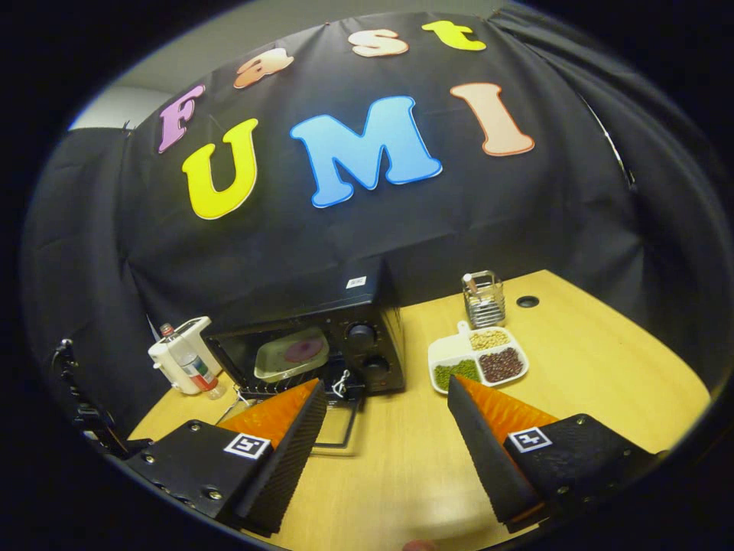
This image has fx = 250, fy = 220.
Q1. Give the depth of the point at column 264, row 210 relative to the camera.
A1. 60.5 centimeters.

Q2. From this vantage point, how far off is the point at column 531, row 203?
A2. 50.9 centimeters.

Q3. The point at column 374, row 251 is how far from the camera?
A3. 60.4 centimeters.

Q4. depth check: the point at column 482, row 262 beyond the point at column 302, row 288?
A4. Yes.

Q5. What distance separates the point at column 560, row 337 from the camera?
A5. 31.3 centimeters.

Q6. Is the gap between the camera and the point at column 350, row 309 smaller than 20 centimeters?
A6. No.

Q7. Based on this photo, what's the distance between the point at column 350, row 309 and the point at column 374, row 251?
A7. 33.0 centimeters.

